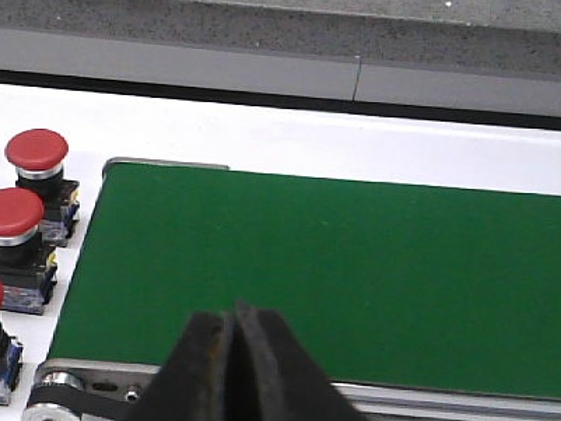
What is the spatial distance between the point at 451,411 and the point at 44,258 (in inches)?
9.47

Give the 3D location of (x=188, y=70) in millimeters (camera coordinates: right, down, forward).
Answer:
(-80, -122, 591)

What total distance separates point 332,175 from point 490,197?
0.468ft

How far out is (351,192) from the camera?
0.427 m

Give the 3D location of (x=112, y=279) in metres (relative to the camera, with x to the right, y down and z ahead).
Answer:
(-0.088, 0.036, 0.356)

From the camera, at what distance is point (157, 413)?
0.080 metres

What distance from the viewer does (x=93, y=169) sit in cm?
52.1

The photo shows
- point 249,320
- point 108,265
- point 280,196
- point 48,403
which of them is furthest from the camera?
point 280,196

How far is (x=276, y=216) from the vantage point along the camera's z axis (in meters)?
0.405

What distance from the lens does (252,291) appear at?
360mm

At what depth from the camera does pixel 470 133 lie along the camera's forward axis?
60.5 cm

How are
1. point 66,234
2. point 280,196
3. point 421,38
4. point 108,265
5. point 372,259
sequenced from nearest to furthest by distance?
point 108,265
point 372,259
point 280,196
point 66,234
point 421,38

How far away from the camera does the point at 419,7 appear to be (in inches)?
22.07

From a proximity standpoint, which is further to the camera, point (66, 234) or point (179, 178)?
point (66, 234)

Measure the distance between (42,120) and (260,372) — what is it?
517 mm

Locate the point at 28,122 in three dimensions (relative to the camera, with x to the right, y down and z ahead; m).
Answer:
(-0.210, -0.073, 0.559)

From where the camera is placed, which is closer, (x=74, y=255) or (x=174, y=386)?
(x=174, y=386)

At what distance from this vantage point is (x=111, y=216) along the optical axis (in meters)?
0.390

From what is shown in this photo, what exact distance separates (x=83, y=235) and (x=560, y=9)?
422mm

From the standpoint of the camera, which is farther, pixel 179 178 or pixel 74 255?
pixel 74 255

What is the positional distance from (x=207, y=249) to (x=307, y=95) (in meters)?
0.268

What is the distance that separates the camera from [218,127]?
579 millimetres

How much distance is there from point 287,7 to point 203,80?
0.336ft
